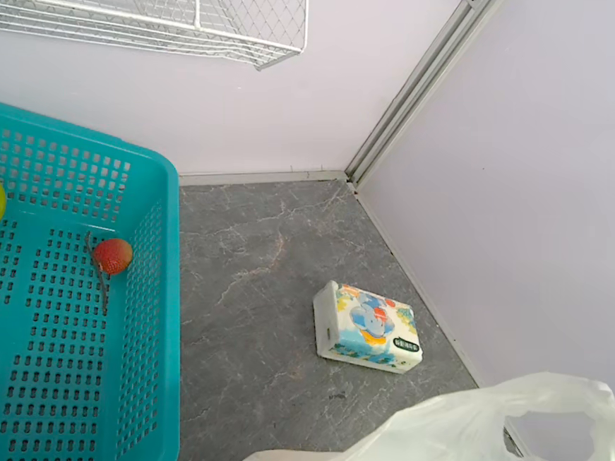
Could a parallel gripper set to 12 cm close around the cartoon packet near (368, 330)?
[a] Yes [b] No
a

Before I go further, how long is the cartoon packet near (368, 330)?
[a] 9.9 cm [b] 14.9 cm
b

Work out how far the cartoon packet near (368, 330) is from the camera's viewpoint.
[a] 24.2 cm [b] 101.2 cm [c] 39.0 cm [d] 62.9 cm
d

